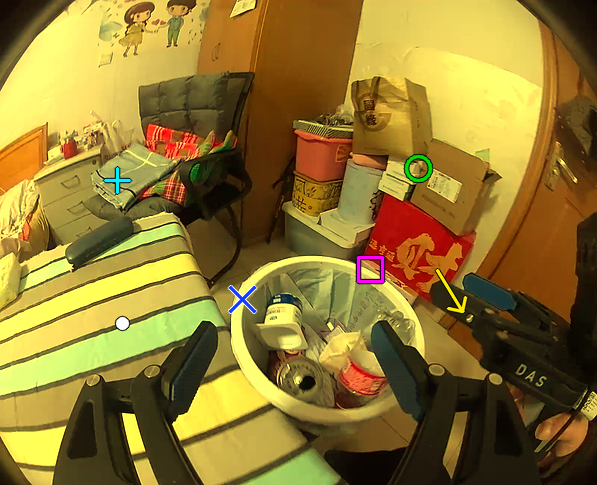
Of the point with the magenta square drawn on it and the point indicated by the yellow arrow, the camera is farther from the point with the magenta square drawn on it.
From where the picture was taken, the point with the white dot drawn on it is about 21.0 centimeters away.
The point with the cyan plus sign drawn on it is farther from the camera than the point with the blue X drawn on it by 28.6 centimeters.
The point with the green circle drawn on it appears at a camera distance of 68.1 centimeters.
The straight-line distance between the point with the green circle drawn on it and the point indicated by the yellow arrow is 75.5 centimeters.
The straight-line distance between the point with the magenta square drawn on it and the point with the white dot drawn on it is 90.7 centimeters.
